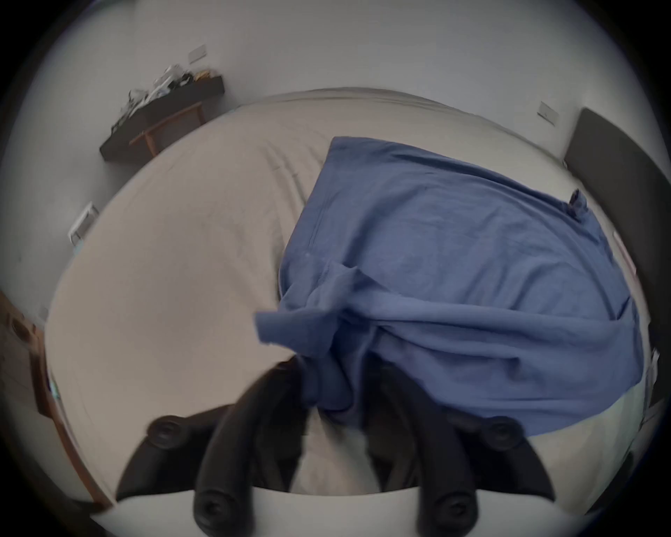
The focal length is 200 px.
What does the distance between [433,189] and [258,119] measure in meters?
0.560

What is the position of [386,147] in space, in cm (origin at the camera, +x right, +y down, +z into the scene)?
(7.3, -17.7, 24.7)

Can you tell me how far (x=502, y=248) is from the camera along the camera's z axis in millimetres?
153

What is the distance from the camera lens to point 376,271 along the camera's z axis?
14.4 centimetres

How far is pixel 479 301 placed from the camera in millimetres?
124

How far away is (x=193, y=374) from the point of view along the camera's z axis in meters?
0.103

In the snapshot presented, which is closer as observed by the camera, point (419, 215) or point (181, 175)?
point (419, 215)

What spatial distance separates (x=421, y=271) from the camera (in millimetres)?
143

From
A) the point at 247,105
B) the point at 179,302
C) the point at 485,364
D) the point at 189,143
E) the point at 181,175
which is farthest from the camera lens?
the point at 247,105

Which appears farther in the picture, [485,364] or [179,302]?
[179,302]

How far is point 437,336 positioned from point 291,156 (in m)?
0.291

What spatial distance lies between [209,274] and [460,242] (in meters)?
0.227

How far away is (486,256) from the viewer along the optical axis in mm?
148

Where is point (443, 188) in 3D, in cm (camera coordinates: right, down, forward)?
(13.4, -10.0, 21.1)

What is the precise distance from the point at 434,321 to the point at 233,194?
24.6 cm

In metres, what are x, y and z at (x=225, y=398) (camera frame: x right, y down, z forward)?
(-0.070, 0.082, 0.096)

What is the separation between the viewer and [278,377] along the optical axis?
79 millimetres

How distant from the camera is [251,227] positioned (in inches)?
6.97

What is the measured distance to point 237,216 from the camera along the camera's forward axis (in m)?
0.188

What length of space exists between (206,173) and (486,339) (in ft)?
1.350

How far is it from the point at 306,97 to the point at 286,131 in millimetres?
543

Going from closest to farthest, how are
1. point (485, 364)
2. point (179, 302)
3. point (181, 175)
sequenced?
point (485, 364)
point (179, 302)
point (181, 175)

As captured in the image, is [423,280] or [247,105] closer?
[423,280]
